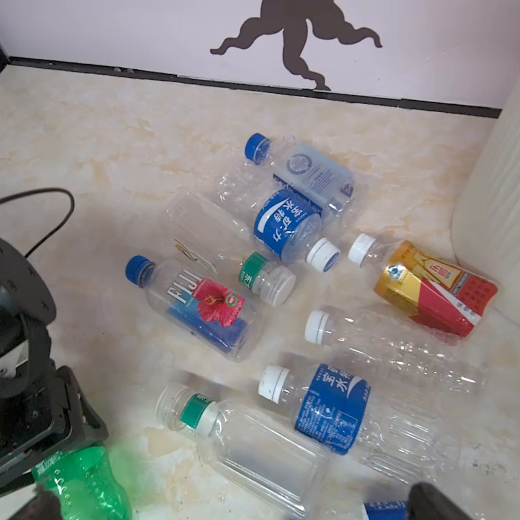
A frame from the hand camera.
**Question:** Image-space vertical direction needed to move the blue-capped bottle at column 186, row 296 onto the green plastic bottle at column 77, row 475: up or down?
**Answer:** down

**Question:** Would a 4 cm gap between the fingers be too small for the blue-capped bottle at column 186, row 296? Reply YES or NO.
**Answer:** YES

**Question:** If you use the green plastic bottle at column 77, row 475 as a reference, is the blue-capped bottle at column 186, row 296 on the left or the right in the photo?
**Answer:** right

